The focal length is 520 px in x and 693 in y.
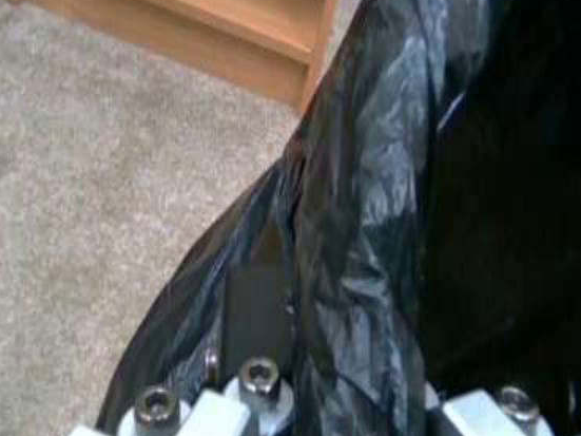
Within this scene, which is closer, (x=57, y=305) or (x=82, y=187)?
(x=57, y=305)

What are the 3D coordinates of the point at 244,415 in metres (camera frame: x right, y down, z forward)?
(-0.008, 0.025, 0.087)

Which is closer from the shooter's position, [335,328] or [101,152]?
[335,328]

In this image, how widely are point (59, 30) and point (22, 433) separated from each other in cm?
40.5

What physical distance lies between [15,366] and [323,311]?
35.8 cm

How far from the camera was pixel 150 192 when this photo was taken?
507 mm

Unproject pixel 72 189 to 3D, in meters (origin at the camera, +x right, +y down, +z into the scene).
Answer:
(-0.212, -0.021, 0.483)

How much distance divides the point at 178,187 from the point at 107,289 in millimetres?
121

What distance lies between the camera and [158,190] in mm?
511

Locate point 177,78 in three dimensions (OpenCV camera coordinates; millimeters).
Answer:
(-138, -126, 620)

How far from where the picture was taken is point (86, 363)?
1.279ft

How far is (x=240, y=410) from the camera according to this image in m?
0.09

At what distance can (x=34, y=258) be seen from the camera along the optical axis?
430mm

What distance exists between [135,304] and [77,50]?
29.6 cm

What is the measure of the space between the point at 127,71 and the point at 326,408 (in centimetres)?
57.4

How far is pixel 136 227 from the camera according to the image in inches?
18.83

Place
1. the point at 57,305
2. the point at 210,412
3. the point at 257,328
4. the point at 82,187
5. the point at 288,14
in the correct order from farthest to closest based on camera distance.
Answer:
1. the point at 288,14
2. the point at 82,187
3. the point at 57,305
4. the point at 257,328
5. the point at 210,412

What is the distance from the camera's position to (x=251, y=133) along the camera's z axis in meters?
0.60

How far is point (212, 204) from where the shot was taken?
51.9cm

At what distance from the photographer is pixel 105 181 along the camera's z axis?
1.644ft

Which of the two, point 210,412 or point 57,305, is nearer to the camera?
point 210,412

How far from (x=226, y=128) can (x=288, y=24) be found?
11.9 cm

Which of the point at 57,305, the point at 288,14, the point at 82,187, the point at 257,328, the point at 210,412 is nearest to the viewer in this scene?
the point at 210,412
